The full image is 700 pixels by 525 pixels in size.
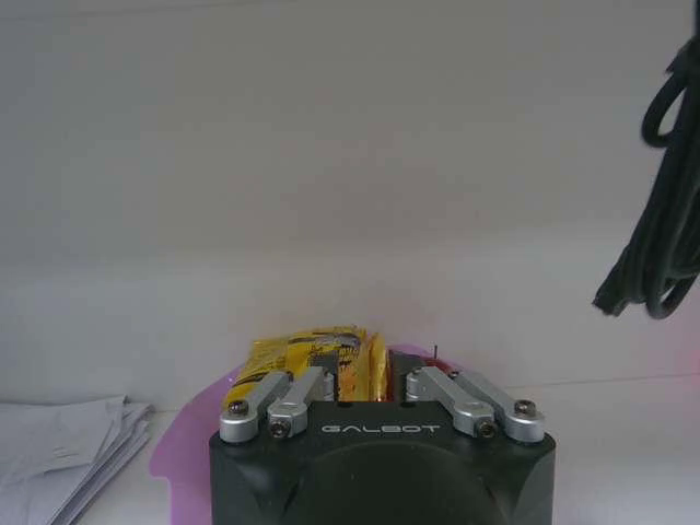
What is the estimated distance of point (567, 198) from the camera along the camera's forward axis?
0.397 m

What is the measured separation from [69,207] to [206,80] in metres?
0.176

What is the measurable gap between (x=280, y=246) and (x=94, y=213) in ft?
0.575

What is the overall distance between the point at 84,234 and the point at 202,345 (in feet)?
0.504

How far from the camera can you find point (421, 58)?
1.177 feet

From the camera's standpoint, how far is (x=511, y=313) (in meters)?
0.428

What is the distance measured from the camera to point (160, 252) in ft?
1.341

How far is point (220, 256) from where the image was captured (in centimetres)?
41.2

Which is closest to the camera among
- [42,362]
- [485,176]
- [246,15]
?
[246,15]

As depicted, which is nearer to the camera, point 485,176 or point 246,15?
point 246,15

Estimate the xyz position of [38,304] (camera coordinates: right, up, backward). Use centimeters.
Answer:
(-30.2, -3.9, -42.0)

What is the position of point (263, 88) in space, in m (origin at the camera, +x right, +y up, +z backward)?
(-0.070, 0.152, -0.365)

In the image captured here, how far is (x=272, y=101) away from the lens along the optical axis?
0.369 metres

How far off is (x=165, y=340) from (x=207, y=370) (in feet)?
0.170

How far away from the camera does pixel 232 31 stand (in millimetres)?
353

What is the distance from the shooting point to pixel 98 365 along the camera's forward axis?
438mm

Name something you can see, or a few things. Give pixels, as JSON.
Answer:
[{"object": "crinkly yellow toy", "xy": [294, 356]}]
